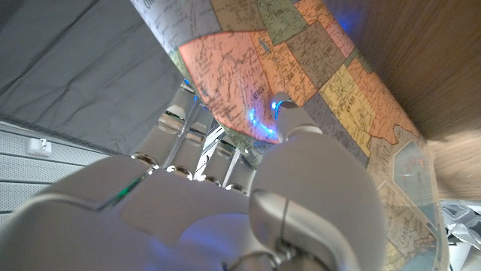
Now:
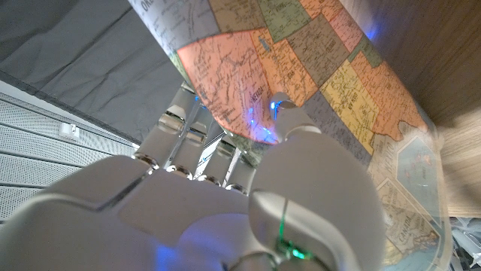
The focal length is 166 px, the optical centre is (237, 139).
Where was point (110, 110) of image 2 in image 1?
[77, 122]
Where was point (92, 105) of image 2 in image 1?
[56, 118]
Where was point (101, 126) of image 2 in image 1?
[70, 140]
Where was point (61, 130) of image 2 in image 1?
[29, 147]
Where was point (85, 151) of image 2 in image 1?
[59, 167]
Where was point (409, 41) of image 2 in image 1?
[371, 34]
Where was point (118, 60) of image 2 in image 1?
[79, 68]
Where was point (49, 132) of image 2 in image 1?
[16, 150]
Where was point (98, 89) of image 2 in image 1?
[60, 101]
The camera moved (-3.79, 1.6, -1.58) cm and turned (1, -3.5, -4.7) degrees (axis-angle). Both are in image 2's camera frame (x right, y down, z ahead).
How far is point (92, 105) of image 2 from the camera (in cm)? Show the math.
In image 1: (56, 118)
Lens distortion: small
With the camera's turn undone = (56, 118) rotated by (-1, 3.5, 4.7) degrees = (79, 109)
Disparity in x = 79 - 92 = -13 px
Pixels from centre = 79 - 237 = -158 px
Depth = (focal length * move right - pixels from centre * move ahead) / disparity = (166 * (-3.79) - (-158) * (-1.58)) / (-13) = (-629.14 - 249.64) / (-13) = -878.78 / (-13) = 67.6 cm
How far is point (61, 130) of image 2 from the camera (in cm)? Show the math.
In image 1: (29, 147)
Lens distortion: small
With the camera's turn undone = (29, 147) rotated by (-1, 3.5, 4.7) degrees = (53, 134)
Disparity in x = 53 - 61 = -8 px, too small to triangulate
Estimated depth ~ 131.2 cm
